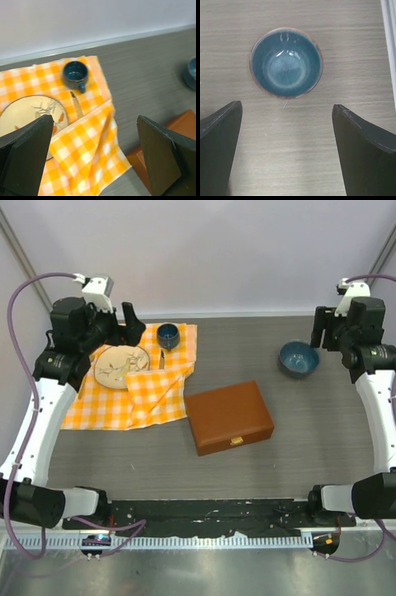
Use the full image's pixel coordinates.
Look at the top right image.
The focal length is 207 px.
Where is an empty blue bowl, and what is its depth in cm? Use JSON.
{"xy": [286, 62], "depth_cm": 45.3}
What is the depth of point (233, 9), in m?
0.484
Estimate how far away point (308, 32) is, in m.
0.477
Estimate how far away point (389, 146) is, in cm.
7.4
